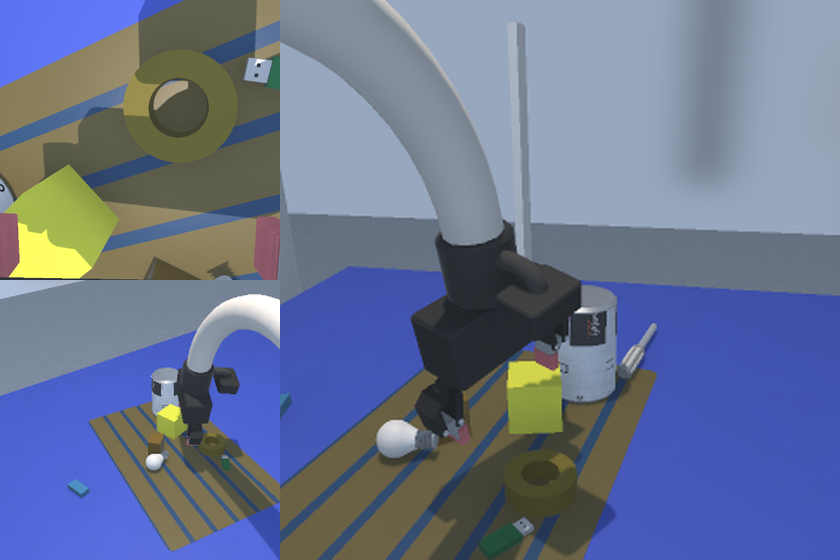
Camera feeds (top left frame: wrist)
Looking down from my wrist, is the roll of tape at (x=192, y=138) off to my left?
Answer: No.
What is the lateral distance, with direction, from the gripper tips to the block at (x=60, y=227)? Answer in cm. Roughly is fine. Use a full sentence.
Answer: Measured sideways from the fingers, the position of the block at (x=60, y=227) is 4 centimeters left.
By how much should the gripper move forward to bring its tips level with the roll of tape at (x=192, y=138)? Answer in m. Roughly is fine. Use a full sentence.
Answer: The remaining forward travel before the fingers are even with the roll of tape at (x=192, y=138) is 0.04 meters.
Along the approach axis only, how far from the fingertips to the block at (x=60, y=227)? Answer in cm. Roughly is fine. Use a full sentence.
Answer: Moving straight along its axis, the tool tip reaches the level of the block at (x=60, y=227) after 2 centimeters.
